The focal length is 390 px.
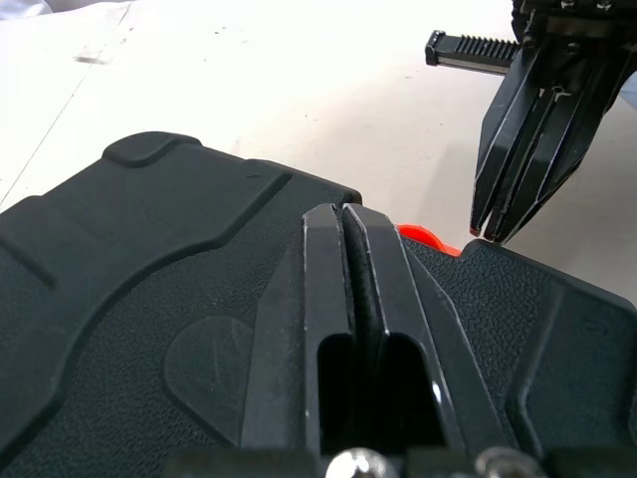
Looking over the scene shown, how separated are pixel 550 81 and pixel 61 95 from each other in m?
0.470

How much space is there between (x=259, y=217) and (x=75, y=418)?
0.067m

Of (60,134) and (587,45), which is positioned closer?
(587,45)

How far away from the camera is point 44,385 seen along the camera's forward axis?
87 mm

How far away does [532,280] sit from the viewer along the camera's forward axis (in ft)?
0.333

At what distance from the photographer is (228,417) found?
0.078 m

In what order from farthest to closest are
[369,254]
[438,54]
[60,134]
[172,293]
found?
[60,134] → [438,54] → [172,293] → [369,254]

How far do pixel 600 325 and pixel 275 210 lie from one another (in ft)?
0.299

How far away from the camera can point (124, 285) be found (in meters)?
0.104

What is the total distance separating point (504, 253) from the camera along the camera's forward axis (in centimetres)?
11.0

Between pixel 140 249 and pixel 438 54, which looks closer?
pixel 140 249

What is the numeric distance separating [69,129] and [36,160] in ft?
0.156

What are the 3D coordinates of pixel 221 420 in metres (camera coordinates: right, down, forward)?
(-0.019, 0.036, 0.077)

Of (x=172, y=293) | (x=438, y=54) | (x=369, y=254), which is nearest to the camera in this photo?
(x=369, y=254)

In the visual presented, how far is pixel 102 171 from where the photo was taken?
0.157 m

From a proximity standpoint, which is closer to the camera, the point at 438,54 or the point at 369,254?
the point at 369,254

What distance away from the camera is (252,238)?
113 millimetres

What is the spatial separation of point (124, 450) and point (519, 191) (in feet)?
0.437

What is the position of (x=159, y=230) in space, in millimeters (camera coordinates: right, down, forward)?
(-48, -3, 117)

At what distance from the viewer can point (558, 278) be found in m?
0.102

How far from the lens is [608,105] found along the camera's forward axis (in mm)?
135

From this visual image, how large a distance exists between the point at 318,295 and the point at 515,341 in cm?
5.8

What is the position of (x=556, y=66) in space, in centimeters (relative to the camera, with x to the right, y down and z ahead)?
(8.6, -6.2, 13.8)
